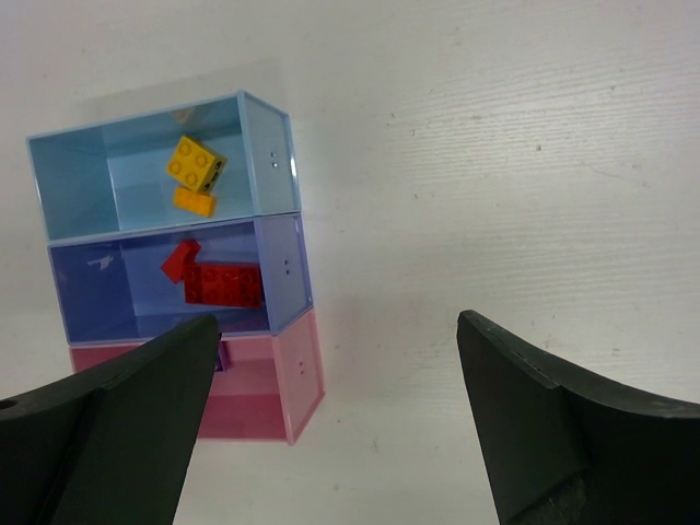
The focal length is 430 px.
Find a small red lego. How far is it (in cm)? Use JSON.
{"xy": [188, 248], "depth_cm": 33.6}
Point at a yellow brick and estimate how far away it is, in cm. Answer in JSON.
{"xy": [195, 164], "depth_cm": 31.9}
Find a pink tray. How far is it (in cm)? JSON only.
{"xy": [266, 398], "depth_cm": 34.9}
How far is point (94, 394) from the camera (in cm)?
8.1
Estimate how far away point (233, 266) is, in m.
0.328
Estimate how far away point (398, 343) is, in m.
0.329
